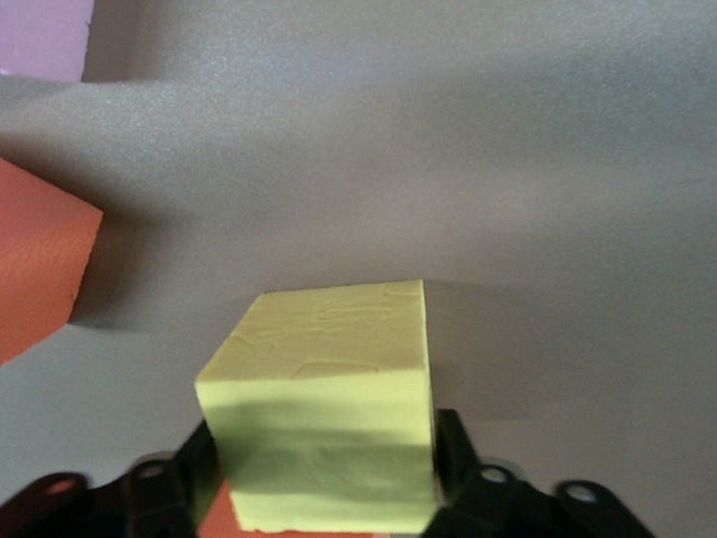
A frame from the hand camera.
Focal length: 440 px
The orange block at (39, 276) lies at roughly 14.9cm from the camera.
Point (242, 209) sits 16.1cm from the camera.
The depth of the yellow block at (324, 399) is 11.4cm.
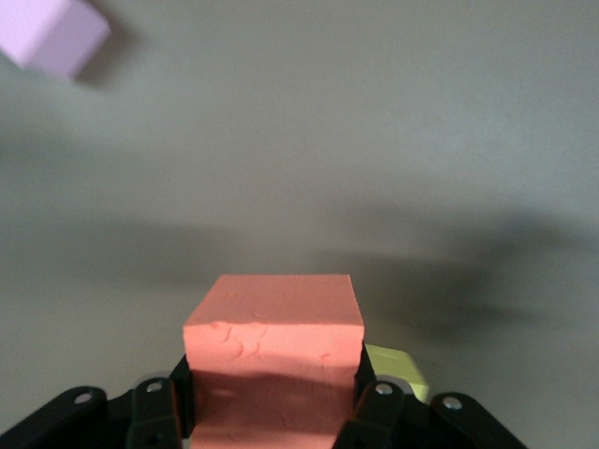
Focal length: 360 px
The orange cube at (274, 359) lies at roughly 12.4cm from the camera.
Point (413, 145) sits 34.0cm from the camera.
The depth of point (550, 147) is 34.8cm.
